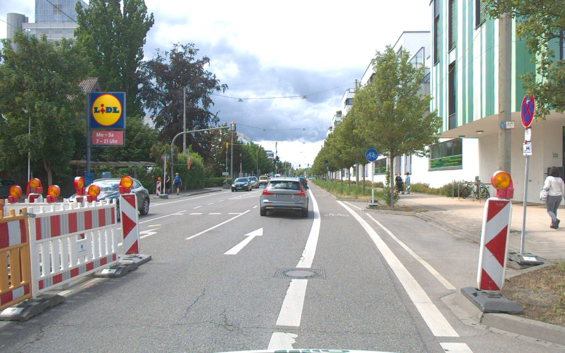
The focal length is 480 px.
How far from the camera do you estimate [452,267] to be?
7.90m

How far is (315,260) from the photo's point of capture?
8419mm

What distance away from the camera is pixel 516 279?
643 cm

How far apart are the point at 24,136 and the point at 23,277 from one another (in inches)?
1227

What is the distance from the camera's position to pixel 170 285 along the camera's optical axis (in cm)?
645

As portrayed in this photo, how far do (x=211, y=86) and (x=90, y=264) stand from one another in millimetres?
63572

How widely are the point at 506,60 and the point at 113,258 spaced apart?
10.4 meters

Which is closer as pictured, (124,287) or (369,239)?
(124,287)

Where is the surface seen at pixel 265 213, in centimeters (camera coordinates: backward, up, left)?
(-1784, -143, 79)

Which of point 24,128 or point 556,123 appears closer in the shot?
point 556,123

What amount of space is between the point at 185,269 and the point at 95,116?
29.6 metres

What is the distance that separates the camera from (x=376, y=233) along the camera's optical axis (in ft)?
42.0

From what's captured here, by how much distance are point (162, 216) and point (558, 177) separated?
13.6 metres

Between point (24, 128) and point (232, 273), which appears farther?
point (24, 128)

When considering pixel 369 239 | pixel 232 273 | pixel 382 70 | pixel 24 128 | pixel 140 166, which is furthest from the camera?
pixel 140 166

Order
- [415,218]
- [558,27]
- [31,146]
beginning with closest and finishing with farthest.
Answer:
[558,27], [415,218], [31,146]

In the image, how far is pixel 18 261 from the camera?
5.14m

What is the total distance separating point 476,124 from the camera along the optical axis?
23180 mm

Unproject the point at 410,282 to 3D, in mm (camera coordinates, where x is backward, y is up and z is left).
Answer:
(-6660, -1461, -1729)

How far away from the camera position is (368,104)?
22012 millimetres

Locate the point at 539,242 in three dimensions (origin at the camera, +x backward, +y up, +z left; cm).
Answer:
(-996, -138, -530)

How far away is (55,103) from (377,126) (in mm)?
20944

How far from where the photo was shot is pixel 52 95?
32.7m
